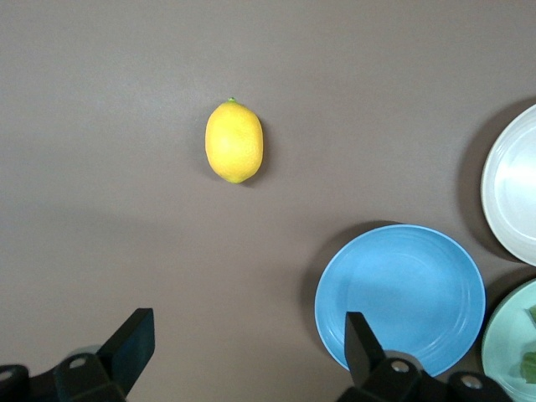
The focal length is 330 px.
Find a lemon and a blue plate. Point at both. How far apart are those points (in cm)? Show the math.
Lemon: at (233, 136), depth ≈ 32.4 cm
Blue plate: at (415, 285), depth ≈ 39.3 cm
Difference across the image ≈ 27.1 cm
Depth difference = 39.3 − 32.4 = 6.9 cm
Straight-line distance = √(difference across the image² + depth difference²) = √(27.1² + 6.9²) = 28.0 cm
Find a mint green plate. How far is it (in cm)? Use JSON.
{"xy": [511, 330], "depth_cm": 39.3}
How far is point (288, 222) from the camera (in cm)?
39.6
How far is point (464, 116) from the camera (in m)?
0.373
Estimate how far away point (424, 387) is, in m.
0.100
